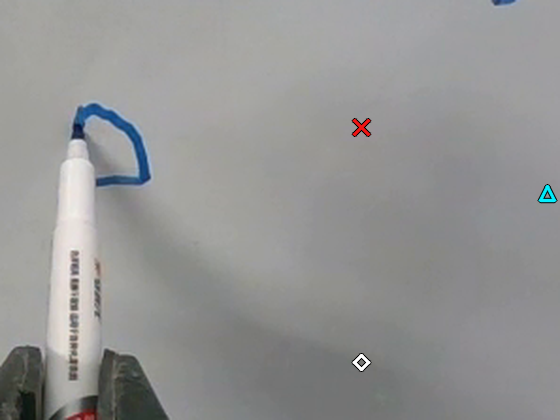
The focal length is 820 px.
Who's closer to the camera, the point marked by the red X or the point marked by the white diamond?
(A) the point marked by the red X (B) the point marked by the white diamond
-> A
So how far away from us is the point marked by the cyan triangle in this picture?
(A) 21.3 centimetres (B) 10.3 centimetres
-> A
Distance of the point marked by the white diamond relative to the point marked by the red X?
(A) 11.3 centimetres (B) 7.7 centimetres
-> B
